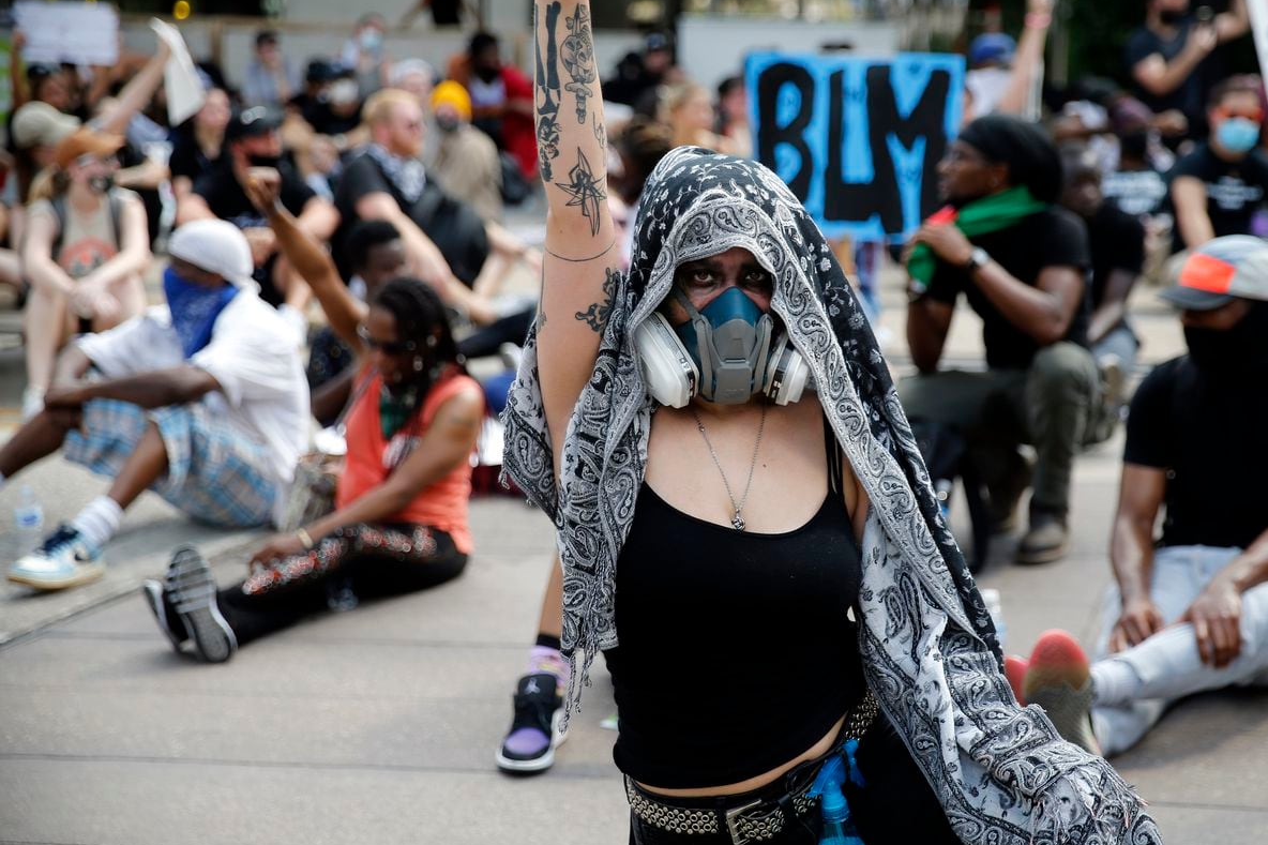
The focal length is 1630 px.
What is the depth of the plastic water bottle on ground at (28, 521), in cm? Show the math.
Edge pixels: (25, 485), (28, 553)
Real span ≈ 28.3 cm
Span in pixels = √((28 - 25)² + (553 - 485)²) = 68 px
Distance from the camera = focal length × real span / span in pixels = 1630 × 28.3 / 68 = 678.4 cm
